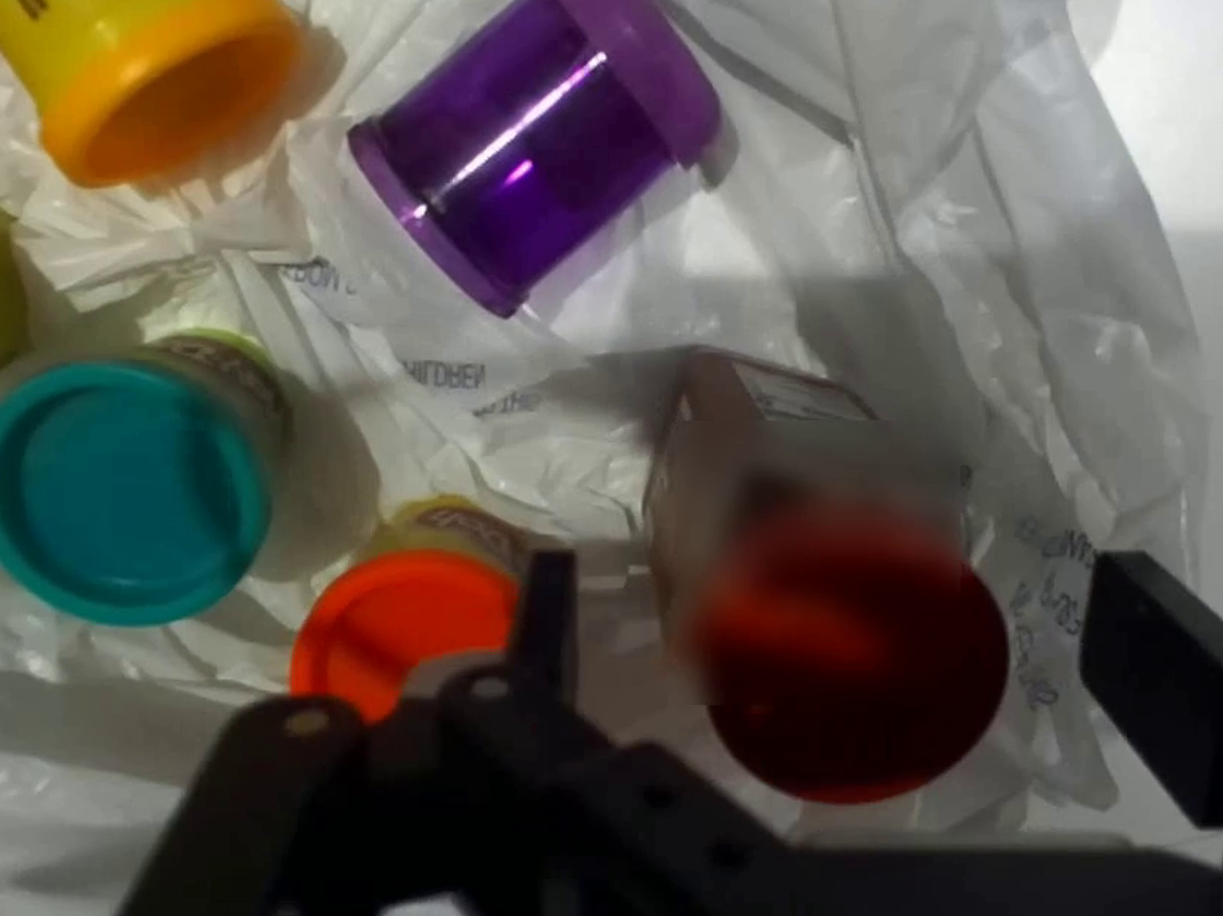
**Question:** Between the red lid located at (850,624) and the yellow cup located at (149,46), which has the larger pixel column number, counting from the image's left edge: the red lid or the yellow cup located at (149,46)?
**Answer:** the red lid

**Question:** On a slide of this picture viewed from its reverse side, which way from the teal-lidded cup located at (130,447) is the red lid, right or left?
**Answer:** left

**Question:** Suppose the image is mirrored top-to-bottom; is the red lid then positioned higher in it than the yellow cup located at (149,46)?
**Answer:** yes

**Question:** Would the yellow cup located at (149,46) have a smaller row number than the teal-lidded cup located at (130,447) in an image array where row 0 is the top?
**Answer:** yes

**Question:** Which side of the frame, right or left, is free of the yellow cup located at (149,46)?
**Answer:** right

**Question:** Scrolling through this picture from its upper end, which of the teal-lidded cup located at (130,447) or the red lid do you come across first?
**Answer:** the teal-lidded cup

